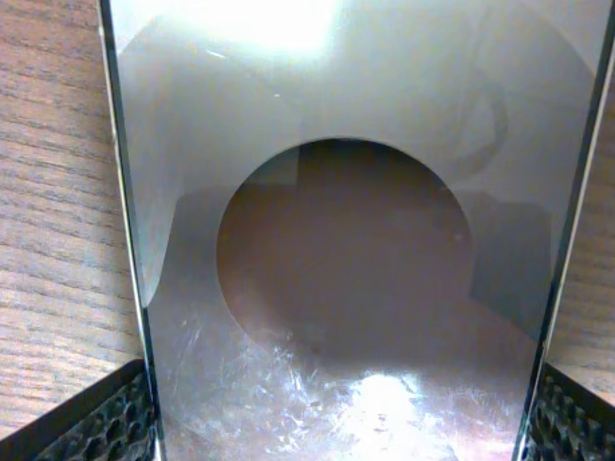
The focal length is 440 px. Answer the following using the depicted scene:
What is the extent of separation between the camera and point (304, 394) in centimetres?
8.9

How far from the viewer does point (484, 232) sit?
7.7 centimetres

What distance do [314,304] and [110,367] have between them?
0.050 m

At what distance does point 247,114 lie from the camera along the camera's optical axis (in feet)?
0.241

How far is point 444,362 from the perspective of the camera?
8.5cm

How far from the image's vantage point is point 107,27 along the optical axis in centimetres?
7.2

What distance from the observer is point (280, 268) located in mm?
81

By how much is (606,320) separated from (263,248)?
0.237 feet

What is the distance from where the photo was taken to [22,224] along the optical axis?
88 mm

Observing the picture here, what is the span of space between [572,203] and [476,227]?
0.020m

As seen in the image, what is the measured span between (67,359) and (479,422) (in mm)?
90

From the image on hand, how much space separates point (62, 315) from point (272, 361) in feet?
0.151

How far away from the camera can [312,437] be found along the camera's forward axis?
9.2 centimetres

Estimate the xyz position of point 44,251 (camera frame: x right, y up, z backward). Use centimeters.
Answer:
(-5.2, -0.4, -9.0)

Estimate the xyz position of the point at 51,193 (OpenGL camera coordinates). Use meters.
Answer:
(-0.048, 0.007, -0.086)

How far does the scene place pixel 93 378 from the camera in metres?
0.100

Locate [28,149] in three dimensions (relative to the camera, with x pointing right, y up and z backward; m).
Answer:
(-0.051, 0.015, -0.083)

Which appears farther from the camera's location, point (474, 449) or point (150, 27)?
point (474, 449)

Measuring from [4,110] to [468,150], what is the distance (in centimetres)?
8.2
